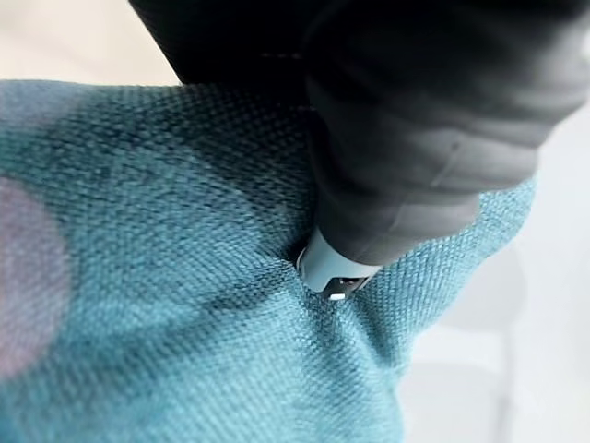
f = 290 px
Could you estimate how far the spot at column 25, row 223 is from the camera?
roughly 8.1 centimetres

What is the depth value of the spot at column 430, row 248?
roughly 9.7 centimetres

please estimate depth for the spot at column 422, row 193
roughly 6.0 centimetres

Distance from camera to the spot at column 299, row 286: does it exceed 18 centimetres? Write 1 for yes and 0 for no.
0

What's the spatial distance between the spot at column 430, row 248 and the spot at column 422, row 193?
roughly 4.3 centimetres

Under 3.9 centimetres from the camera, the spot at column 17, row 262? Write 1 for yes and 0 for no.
0

